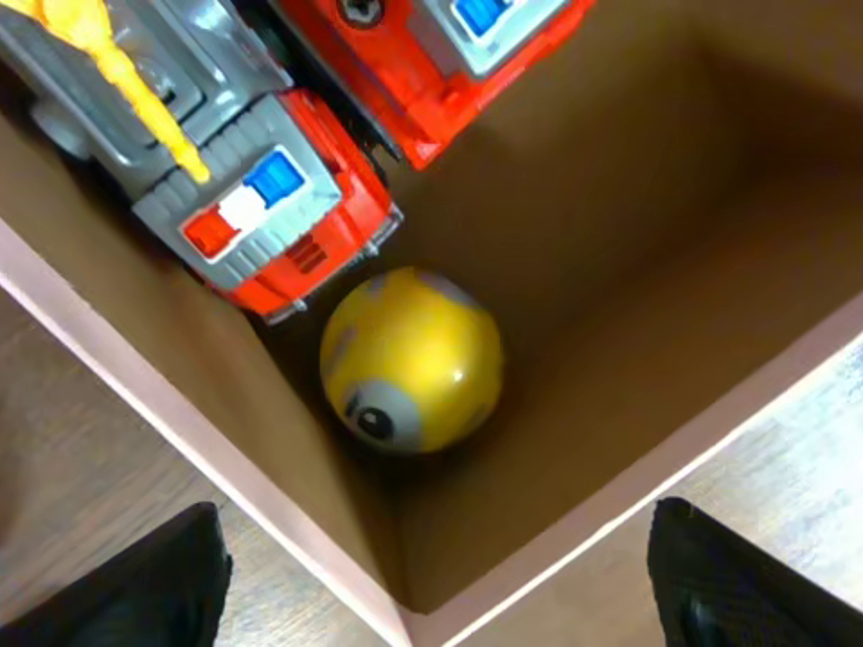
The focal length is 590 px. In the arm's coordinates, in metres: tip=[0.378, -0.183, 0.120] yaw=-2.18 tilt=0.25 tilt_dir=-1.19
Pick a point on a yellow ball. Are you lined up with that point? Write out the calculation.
Yellow ball: at (412, 342)
Spot straight below the gripper: (405, 378)
Offset right in the picture ≈ 0.002 m
Offset up in the picture ≈ 0.010 m
Picture right, in the arm's axes = (cos(yaw), sin(yaw)) = (cos(-2.18), sin(-2.18)) = (-0.572, -0.820)
Picture up, in the arm's axes = (-sin(yaw), cos(yaw)) = (0.820, -0.572)
Move = offset right × picture right + offset up × picture up = 0.002 × (-0.572, -0.820) + 0.010 × (0.820, -0.572) = (0.007, -0.007) m
New position = tip + move = (0.378, -0.183) + (0.007, -0.007) = (0.385, -0.190) m
Distance to move = √(0.007² + (-0.007)²) = 0.010 m
Lined up (within 0.02 m)? 0.010 < 0.02, so yes
